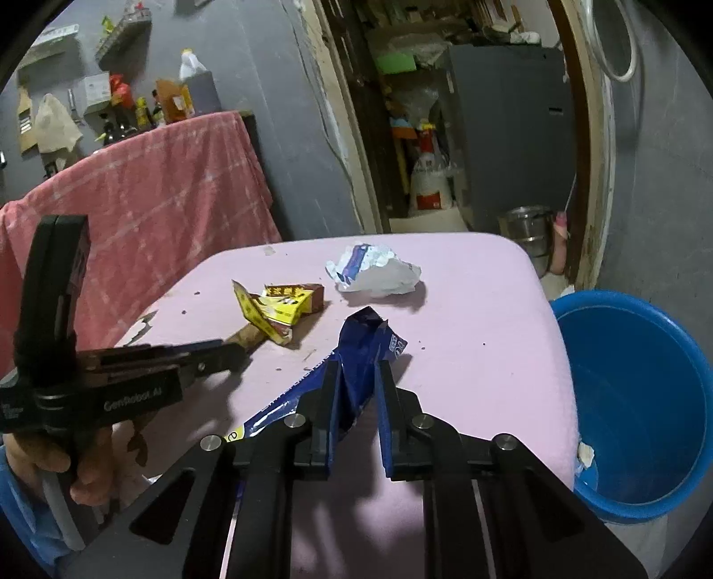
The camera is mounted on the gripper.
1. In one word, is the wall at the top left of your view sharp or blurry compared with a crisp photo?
Soft
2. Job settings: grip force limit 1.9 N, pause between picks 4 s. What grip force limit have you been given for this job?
1.9 N
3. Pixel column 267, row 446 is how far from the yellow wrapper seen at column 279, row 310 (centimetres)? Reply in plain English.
Approximately 13 cm.
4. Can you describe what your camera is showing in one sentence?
A black gripper is at a dark blue wrapper on a pale pink surface with other crumpled wrappers, while a hand holds another gripper device at the left and a blue bin stands at the right.
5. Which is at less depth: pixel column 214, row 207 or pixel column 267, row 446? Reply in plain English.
Pixel column 267, row 446, I think.
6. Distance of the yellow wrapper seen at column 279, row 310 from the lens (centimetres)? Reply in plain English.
It's roughly 19 cm from the lens.
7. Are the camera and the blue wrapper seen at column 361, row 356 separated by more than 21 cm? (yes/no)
no
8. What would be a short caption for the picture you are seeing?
Grippers clearing wrappers beside a bin
